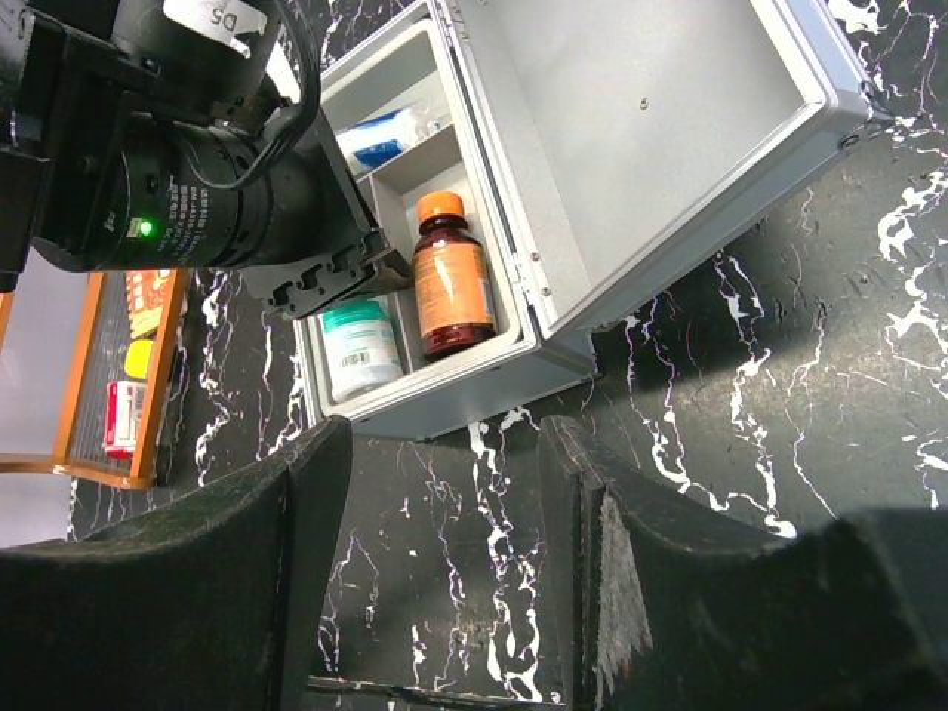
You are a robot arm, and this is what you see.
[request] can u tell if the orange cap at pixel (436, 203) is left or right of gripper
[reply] left
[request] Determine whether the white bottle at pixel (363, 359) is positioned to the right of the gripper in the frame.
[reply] no
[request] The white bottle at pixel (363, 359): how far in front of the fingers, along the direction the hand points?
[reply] 0.138 m
